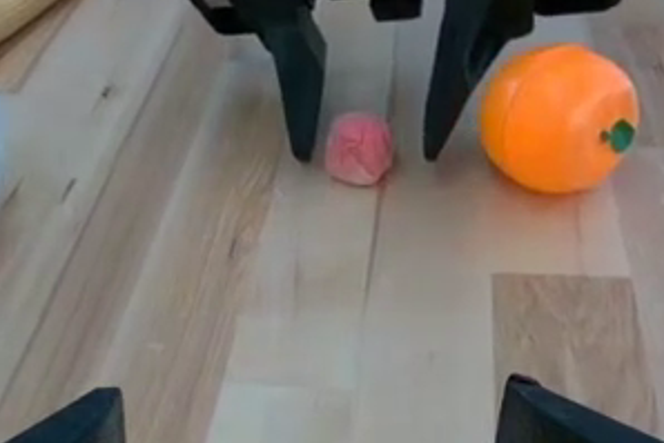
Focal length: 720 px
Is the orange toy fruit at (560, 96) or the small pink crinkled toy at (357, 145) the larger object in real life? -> The orange toy fruit
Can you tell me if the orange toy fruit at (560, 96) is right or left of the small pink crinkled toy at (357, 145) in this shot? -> Right
